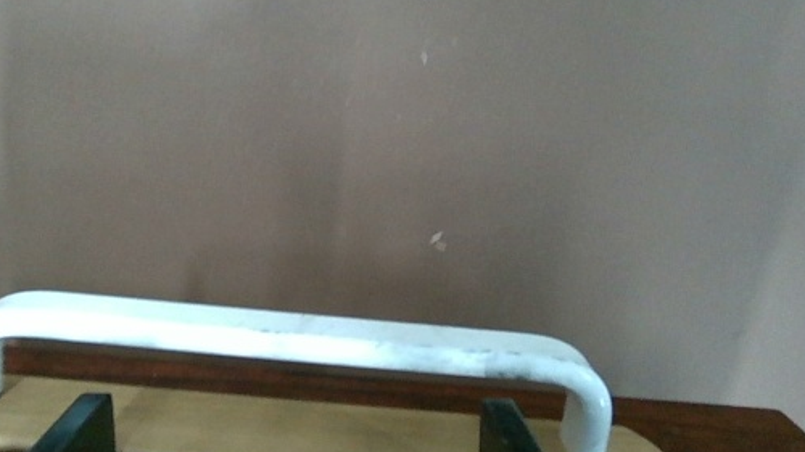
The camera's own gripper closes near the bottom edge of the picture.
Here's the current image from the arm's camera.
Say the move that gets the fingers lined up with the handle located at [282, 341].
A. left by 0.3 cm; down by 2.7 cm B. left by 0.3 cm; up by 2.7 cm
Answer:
B
